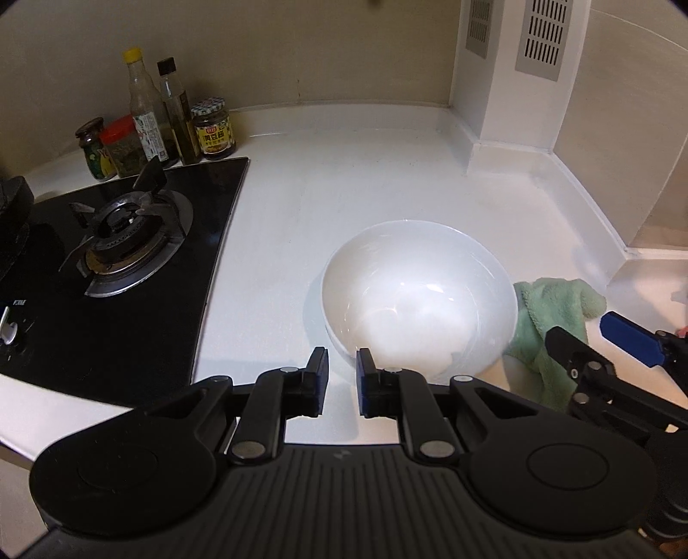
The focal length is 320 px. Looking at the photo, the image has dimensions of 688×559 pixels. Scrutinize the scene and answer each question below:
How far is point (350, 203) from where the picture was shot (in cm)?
41.0

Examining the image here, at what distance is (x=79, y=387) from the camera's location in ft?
0.78

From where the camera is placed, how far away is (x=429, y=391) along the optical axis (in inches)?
3.39

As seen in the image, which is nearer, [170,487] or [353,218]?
[170,487]

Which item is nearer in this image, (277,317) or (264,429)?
(264,429)

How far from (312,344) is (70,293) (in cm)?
33.9

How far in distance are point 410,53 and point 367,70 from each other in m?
0.08

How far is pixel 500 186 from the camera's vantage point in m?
0.44

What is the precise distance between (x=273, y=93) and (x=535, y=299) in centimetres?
51.3

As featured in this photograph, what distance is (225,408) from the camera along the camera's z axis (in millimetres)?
83

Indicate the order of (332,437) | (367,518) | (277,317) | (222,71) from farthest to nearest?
(222,71), (277,317), (332,437), (367,518)

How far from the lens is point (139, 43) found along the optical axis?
35.4cm

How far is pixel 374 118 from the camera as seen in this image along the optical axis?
526 mm

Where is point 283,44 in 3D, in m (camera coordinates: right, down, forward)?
(-0.100, -0.388, 0.414)

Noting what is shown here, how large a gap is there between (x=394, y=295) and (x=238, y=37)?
477mm

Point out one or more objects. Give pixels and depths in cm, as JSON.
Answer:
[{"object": "black stove", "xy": [128, 275], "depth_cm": 32.4}]

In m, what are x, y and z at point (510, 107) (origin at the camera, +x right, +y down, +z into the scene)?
(0.244, -0.257, 0.378)

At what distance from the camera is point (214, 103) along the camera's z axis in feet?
1.41
